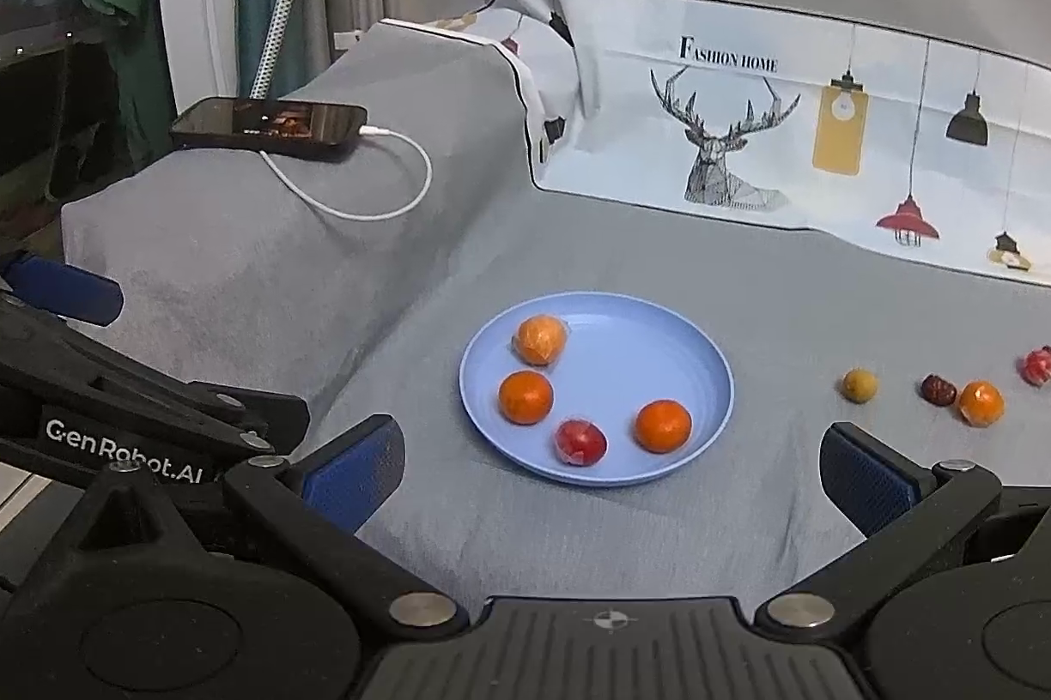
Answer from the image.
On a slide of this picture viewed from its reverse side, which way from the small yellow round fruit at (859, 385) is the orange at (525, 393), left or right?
Right
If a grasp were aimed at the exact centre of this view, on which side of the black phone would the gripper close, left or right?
Right
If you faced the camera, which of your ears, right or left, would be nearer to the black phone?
Right
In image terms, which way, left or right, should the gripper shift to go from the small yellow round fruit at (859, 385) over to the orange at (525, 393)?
Left
